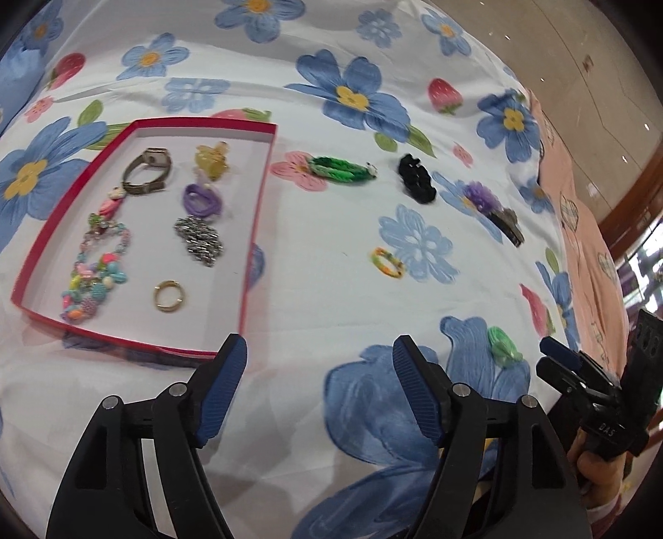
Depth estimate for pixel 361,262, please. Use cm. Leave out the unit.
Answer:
23.2
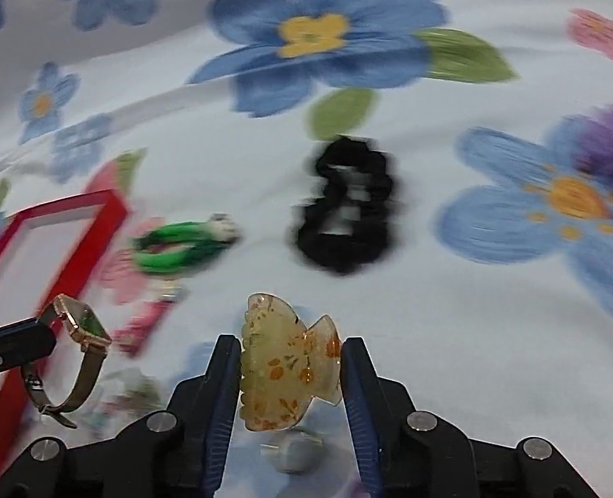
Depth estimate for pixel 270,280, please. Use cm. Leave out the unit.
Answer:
22.4
